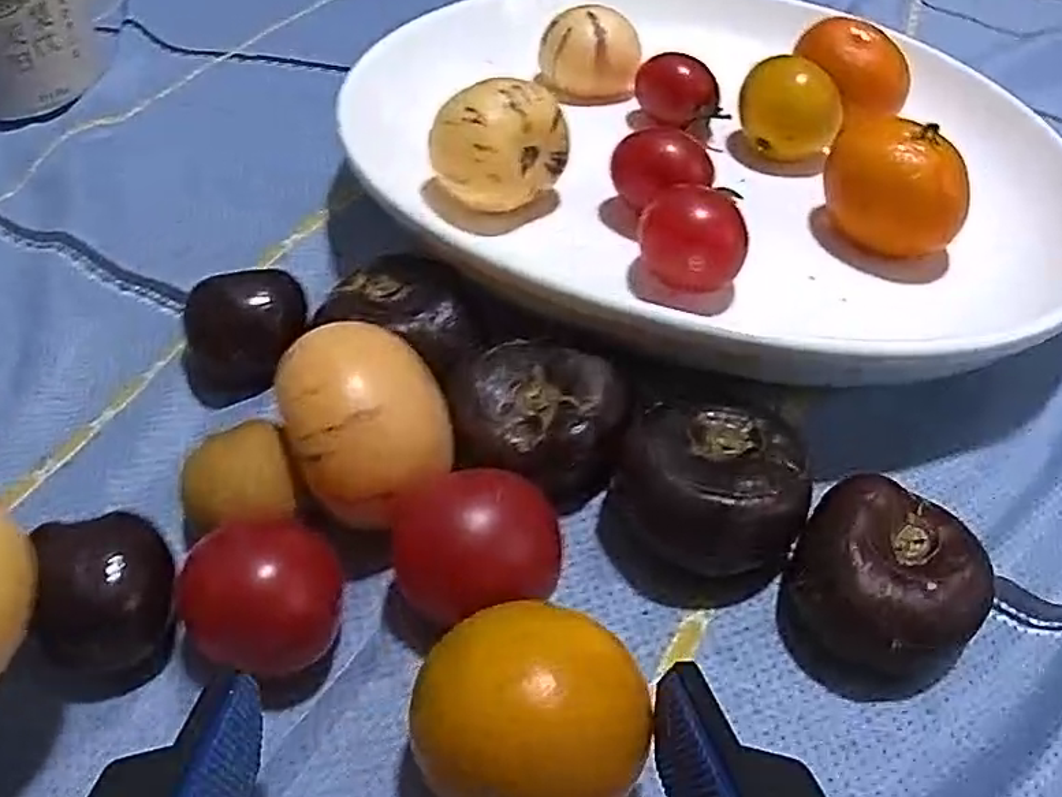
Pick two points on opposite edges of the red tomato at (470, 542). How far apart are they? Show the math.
True size ≈ 3.0 cm
Edges: (394, 565), (556, 517)
Size in the image = √((556 - 394)² + (565 - 517)²) = 169 px
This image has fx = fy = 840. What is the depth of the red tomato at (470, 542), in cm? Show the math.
Depth = focal length · true size / size in the image = 840 · 3.0 / 169 = 14.9 cm
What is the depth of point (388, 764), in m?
0.144
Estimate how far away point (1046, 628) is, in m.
0.148
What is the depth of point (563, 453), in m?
0.171
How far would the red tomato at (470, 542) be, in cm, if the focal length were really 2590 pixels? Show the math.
Depth = focal length · true size / size in the image = 2590 · 3.0 / 169 = 46.0 cm
